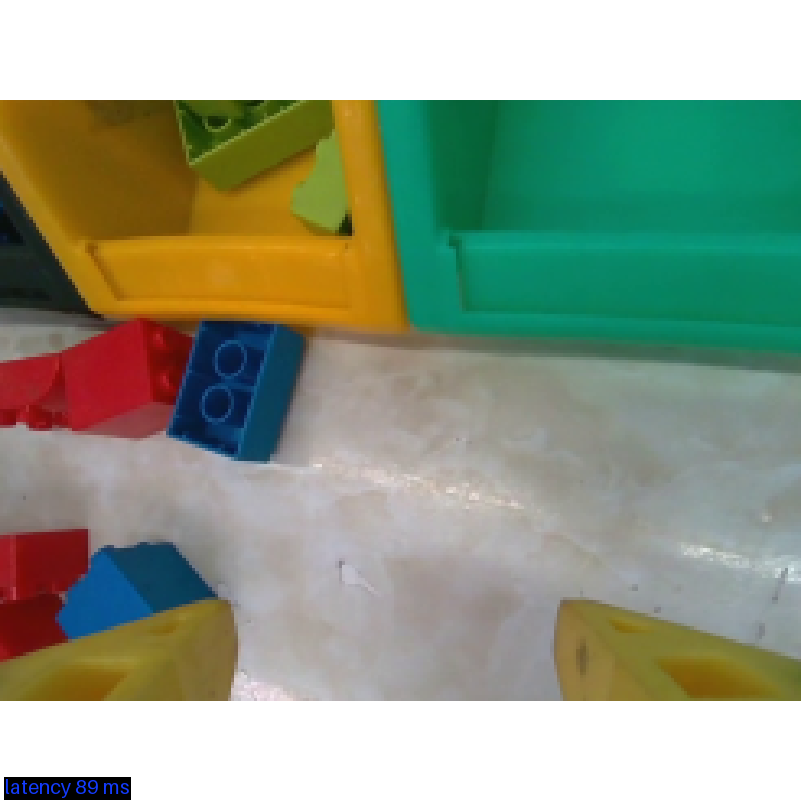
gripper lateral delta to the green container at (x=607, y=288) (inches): 2.0 right
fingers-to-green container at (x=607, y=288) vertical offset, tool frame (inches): 1.9 up
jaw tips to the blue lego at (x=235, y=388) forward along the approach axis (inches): 4.1
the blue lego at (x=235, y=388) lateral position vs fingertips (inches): 2.2 left
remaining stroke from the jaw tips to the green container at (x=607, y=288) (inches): 2.3
